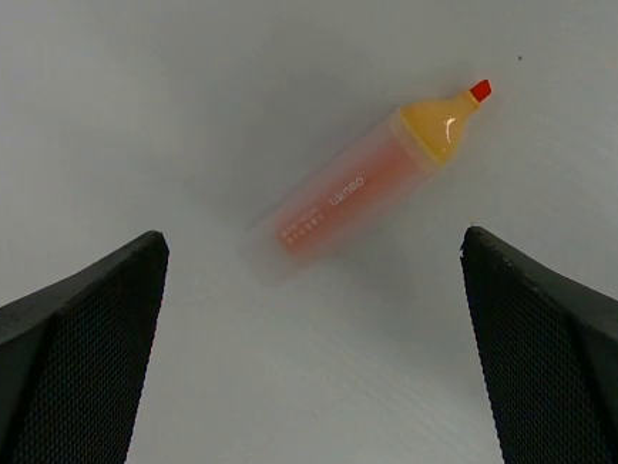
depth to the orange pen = 6.9 inches
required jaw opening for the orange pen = 0.9 inches
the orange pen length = 4.2 inches
